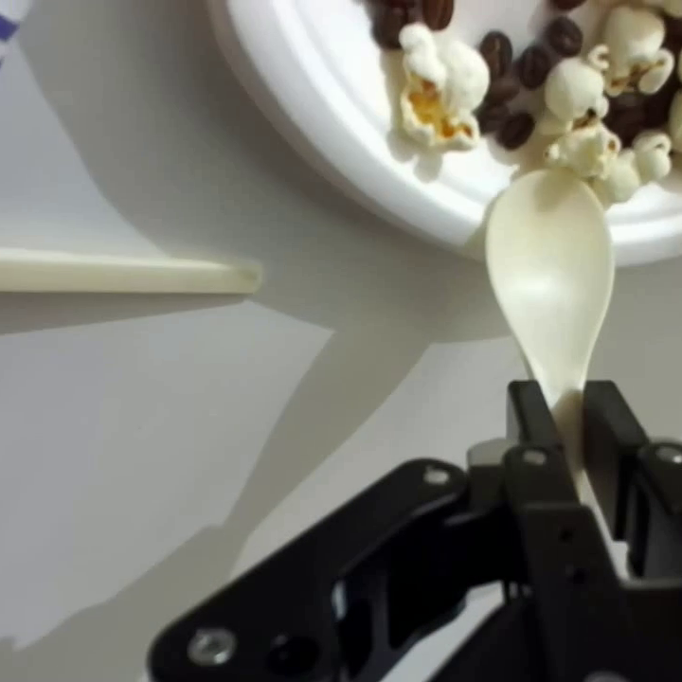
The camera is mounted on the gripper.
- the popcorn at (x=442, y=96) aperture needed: 0.020 meters
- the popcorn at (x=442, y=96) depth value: 0.163 meters
